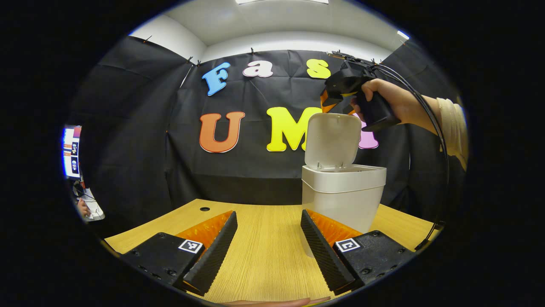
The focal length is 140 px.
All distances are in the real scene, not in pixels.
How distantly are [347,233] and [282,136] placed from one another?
2.249 feet

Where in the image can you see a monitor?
(70, 151)

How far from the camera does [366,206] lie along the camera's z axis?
0.216m

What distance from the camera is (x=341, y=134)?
1.188 ft

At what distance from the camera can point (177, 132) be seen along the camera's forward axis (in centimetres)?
71.9

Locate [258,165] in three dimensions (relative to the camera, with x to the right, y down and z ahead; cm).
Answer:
(-6.9, 5.5, 71.6)

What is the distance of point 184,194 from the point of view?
71.0 cm

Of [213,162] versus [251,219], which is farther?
[213,162]

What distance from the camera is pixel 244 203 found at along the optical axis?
0.705 m

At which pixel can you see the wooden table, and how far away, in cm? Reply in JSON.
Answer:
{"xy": [264, 251], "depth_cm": 29.3}

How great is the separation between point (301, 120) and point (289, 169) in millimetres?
331

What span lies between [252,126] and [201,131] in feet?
1.044

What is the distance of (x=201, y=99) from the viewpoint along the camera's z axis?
0.765m

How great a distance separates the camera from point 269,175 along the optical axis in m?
0.697

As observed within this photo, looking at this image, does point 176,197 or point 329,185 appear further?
point 176,197

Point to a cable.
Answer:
(437, 126)

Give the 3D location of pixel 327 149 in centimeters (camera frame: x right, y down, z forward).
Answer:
(17.0, -2.3, 39.0)

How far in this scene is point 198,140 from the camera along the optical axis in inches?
29.19

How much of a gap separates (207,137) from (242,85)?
1.487ft

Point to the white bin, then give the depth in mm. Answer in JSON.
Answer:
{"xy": [342, 194], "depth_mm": 215}

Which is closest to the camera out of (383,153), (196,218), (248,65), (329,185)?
(329,185)
